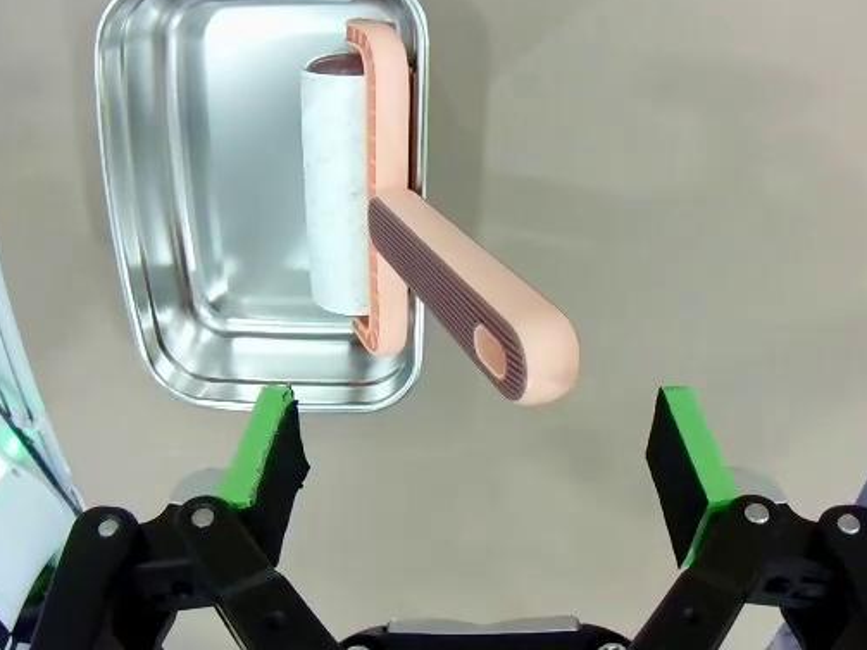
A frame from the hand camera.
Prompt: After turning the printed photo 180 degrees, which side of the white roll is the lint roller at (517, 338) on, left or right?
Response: left

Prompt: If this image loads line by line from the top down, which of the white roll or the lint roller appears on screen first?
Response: the white roll

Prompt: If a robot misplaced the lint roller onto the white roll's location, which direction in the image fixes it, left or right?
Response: right

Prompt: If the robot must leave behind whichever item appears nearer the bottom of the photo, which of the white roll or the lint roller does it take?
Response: the white roll

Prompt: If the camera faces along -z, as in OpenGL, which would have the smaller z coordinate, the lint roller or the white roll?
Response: the white roll

